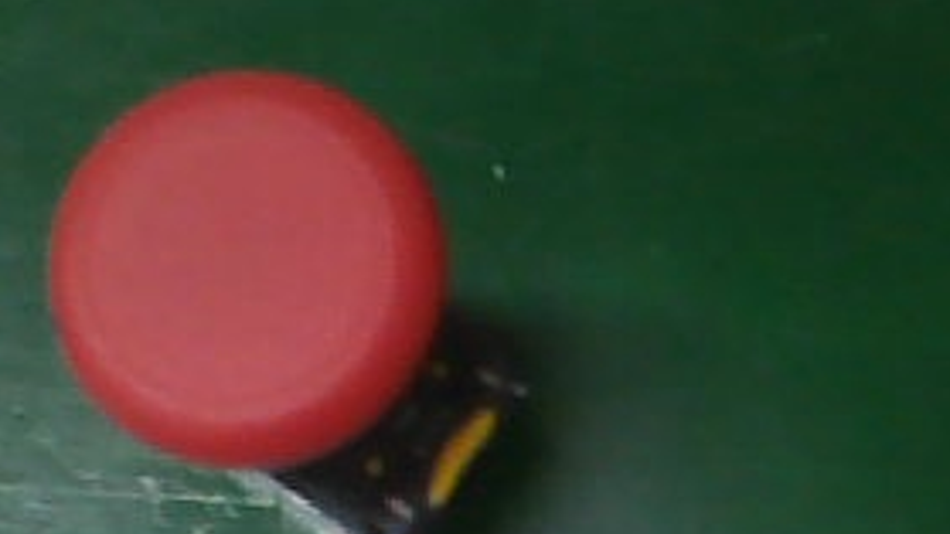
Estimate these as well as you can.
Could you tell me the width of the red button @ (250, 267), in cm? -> 3.8 cm.
